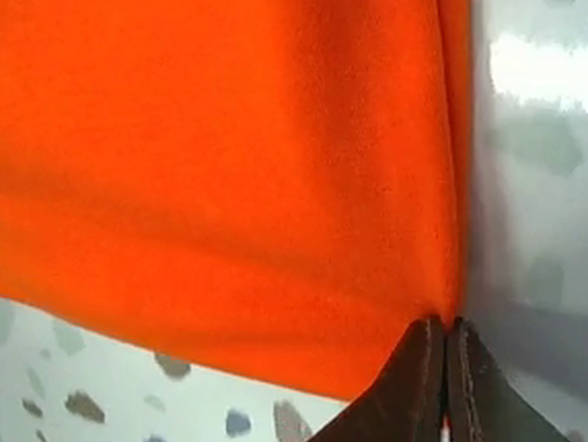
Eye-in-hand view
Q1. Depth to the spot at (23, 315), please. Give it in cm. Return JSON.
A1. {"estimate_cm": 26.0}

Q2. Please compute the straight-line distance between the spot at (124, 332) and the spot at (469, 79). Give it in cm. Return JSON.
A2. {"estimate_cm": 11.2}

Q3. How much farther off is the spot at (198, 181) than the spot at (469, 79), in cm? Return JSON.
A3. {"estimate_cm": 3.4}

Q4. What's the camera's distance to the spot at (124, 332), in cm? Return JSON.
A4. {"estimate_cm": 20.4}

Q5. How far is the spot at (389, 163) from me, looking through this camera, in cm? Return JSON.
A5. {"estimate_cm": 13.9}

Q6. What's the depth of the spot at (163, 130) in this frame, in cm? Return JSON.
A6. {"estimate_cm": 16.4}

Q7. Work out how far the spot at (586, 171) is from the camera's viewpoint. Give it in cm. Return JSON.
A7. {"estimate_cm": 12.2}

